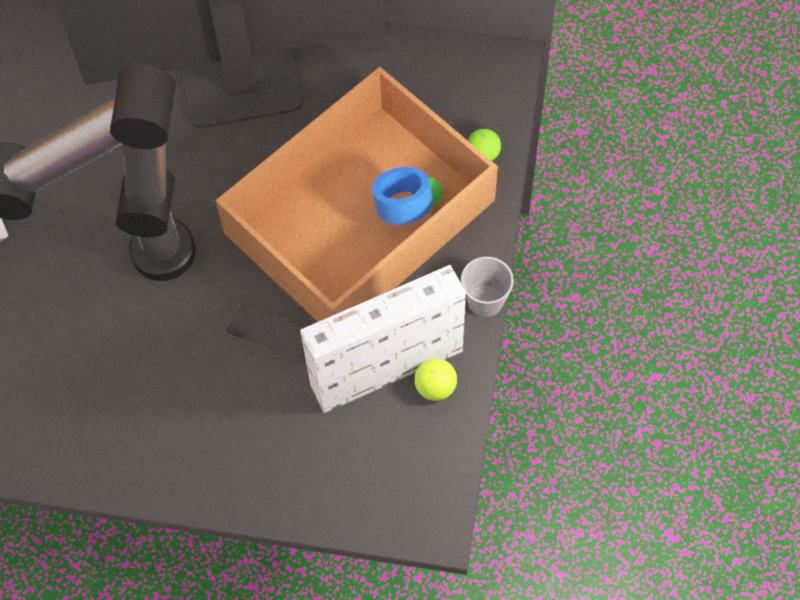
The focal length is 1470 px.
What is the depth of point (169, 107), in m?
2.219
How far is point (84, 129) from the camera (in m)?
2.256
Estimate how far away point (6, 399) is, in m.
2.544
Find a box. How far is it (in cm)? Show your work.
Pixel: (384, 338)
Edge pixels: (309, 372), (464, 303)
Apparent span = sqrt((464 - 309)**2 + (372 - 303)**2) = 170 px
Actual span ~ 27.7 cm
Depth = focal length * actual span / apparent span = 1470 * 27.7 / 170 = 239.5 cm
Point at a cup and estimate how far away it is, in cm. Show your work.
Pixel: (486, 285)
Edge pixels: (479, 258), (497, 312)
Apparent span = sqrt((497 - 479)**2 + (312 - 258)**2) = 57 px
Actual span ~ 10.0 cm
Depth = focal length * actual span / apparent span = 1470 * 10.0 / 57 = 257.9 cm
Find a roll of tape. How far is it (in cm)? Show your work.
Pixel: (401, 184)
Edge pixels: (374, 201), (430, 190)
Apparent span = sqrt((430 - 374)**2 + (201 - 190)**2) = 57 px
Actual span ~ 10.0 cm
Depth = focal length * actual span / apparent span = 1470 * 10.0 / 57 = 257.9 cm
